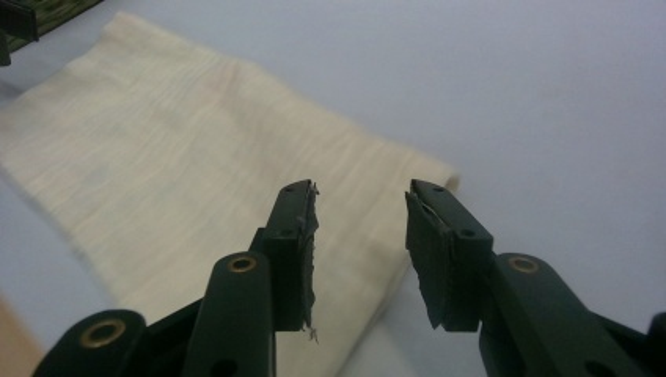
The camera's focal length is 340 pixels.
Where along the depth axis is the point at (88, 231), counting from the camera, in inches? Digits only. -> 7.2
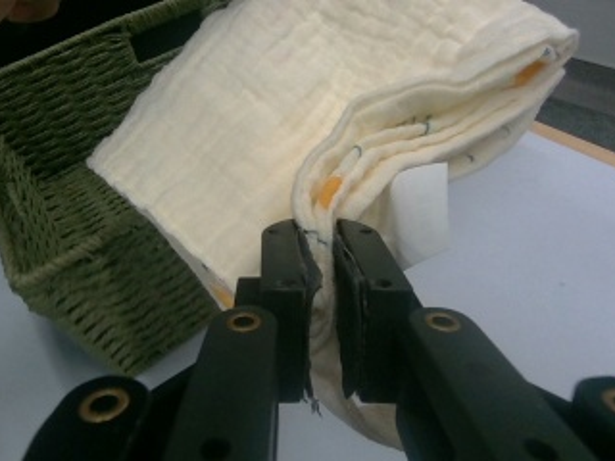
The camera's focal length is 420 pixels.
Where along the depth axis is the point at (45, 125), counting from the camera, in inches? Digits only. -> 14.7
